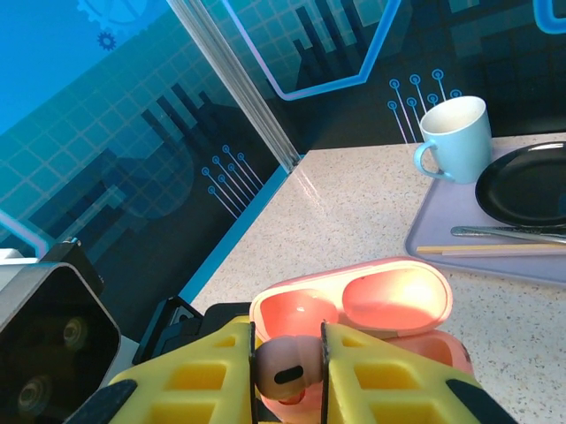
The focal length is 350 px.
### For the salmon-pink earbud at (285, 364) and the open charging case at (380, 305), whose distance to the camera is larger?
open charging case

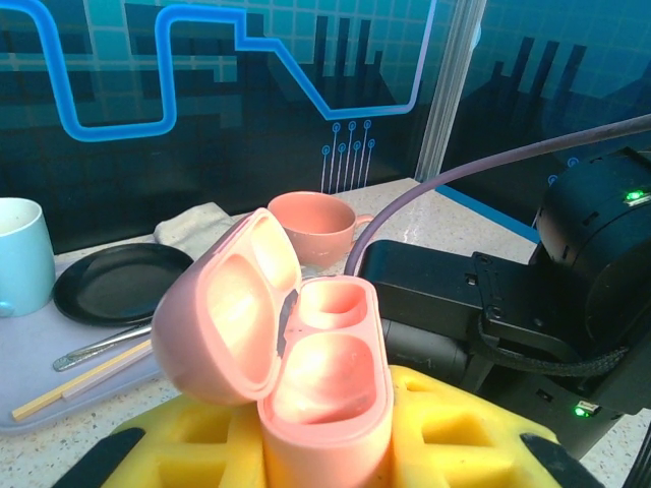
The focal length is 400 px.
### For the lid at (218, 316) and the spoon at (103, 346), whose distance to the camera is larger?
spoon

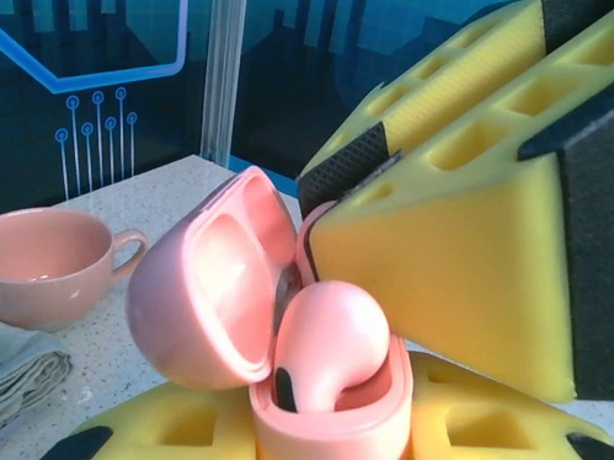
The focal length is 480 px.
### For point (48, 297) and point (489, 143), whose distance to the camera is larger?
point (48, 297)

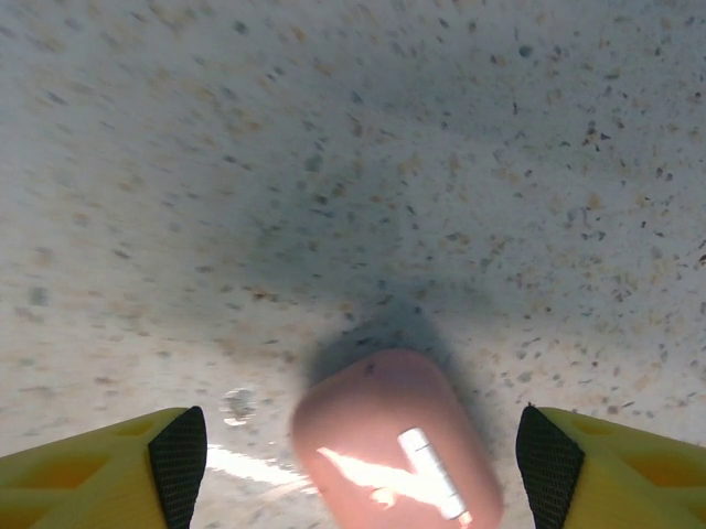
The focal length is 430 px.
### For point (89, 235) and point (523, 429), whose distance to the camera is larger?
point (89, 235)

